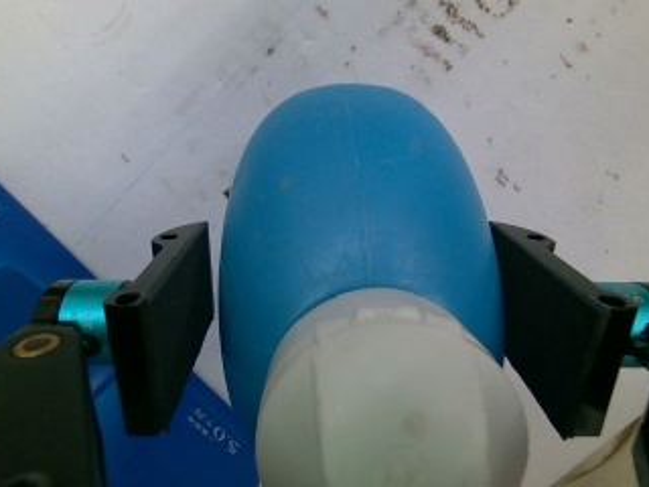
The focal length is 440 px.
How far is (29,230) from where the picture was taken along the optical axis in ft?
0.712

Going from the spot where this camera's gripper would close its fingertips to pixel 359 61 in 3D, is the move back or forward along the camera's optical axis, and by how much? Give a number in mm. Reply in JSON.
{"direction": "forward", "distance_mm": 110}

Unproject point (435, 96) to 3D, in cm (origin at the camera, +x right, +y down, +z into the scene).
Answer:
(5.7, -7.6, 22.8)

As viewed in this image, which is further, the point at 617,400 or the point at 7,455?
the point at 617,400

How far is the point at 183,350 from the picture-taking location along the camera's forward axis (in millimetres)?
89

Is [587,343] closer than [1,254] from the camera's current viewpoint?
Yes

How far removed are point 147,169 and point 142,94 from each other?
3.8 centimetres

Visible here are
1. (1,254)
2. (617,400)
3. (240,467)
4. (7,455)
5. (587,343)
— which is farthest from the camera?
(617,400)

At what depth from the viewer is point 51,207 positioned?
0.231m

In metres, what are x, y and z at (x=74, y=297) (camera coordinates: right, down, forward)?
(-0.047, 0.010, 0.081)

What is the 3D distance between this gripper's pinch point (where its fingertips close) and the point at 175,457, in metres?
0.132

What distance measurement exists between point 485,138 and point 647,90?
0.282 ft

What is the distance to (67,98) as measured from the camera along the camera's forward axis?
0.222 metres

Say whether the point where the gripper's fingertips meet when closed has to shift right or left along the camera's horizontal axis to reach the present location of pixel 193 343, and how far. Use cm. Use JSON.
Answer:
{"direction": "left", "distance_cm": 3.4}

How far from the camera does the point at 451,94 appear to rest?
228mm

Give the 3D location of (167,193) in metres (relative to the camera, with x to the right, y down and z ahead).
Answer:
(-0.084, -0.027, 0.232)

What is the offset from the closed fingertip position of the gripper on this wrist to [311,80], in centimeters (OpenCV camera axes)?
(-1.2, -9.1, 11.1)

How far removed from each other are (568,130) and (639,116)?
37mm

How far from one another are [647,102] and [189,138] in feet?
0.783

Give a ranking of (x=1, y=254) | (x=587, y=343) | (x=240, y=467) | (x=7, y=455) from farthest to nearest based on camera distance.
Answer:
(x=240, y=467) > (x=1, y=254) > (x=587, y=343) > (x=7, y=455)

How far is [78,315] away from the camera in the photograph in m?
0.079

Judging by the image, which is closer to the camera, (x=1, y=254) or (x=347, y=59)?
(x=1, y=254)

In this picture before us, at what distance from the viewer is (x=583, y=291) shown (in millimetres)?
77

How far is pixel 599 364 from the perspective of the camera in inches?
2.93

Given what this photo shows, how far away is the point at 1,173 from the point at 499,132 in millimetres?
265

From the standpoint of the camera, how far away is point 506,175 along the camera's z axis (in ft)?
0.776

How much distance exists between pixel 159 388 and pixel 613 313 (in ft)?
0.252
